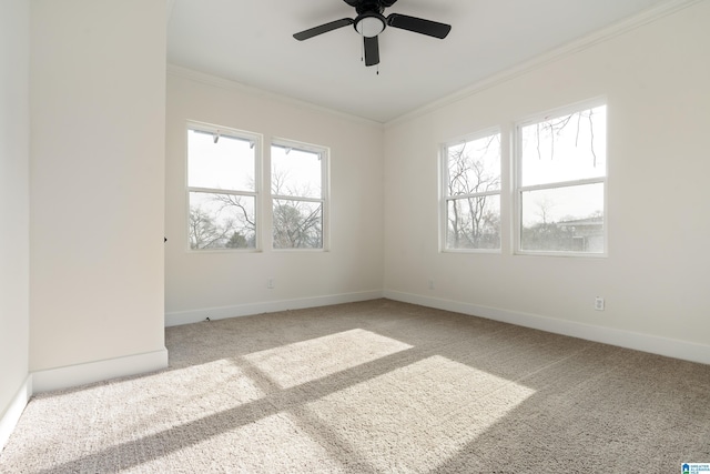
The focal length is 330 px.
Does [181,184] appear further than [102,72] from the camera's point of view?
Yes

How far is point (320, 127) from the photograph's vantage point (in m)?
4.63

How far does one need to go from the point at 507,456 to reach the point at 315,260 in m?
3.45

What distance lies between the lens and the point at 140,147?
7.46 feet

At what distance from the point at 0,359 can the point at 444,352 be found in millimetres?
2630

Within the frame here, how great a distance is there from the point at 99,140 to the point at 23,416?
1595 mm

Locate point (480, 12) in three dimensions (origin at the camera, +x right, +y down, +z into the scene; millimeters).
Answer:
(1013, -1802, 2680)

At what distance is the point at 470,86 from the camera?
394 centimetres

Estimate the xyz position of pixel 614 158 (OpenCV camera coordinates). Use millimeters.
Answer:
(2264, -688, 2912)

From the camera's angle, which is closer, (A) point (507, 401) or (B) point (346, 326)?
(A) point (507, 401)

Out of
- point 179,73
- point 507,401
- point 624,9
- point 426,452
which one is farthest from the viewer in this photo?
point 179,73

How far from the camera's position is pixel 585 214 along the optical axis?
3.14 metres

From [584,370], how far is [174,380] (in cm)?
277

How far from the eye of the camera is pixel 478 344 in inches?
113

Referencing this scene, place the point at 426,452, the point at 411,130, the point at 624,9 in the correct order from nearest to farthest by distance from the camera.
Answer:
the point at 426,452
the point at 624,9
the point at 411,130

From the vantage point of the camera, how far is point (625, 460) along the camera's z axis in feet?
4.51

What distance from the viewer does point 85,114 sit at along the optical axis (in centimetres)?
211

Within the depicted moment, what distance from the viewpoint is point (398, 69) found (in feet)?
11.8

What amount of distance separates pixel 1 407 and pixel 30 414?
268 mm

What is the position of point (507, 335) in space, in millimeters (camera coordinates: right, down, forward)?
(1441, 932, 3146)

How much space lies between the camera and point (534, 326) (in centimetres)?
342

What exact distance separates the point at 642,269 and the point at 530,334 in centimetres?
106

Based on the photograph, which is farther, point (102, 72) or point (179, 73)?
point (179, 73)
